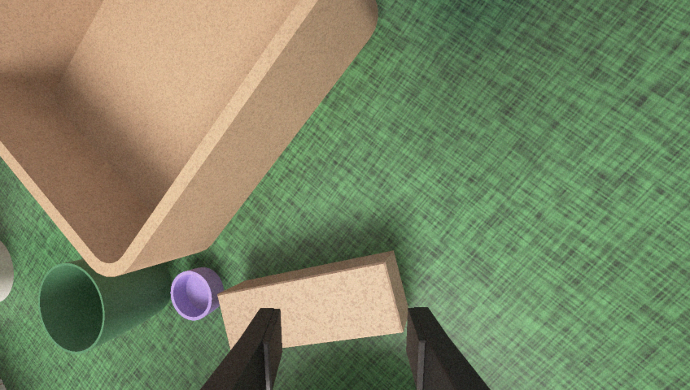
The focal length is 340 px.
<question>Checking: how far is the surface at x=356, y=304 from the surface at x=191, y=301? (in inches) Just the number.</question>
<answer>4.8</answer>
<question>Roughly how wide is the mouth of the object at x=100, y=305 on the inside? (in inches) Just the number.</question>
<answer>1.9</answer>
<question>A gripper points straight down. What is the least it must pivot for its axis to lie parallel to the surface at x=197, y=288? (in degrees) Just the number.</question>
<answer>90</answer>
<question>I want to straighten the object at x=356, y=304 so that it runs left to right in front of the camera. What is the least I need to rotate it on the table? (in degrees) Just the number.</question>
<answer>15</answer>
